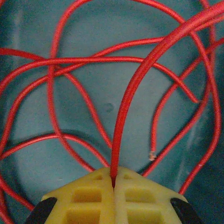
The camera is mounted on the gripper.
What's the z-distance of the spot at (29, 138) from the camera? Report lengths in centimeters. The spot at (29, 138) sits about 11.7 centimeters away.
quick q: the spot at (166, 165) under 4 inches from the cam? no
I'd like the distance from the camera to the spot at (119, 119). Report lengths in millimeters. Estimated at 71 millimeters.
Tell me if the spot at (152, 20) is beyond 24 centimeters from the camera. no
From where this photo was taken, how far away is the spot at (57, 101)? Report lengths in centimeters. Somewhere near 11.6 centimeters.
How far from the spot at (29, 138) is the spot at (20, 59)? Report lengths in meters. It comes to 0.049 meters.
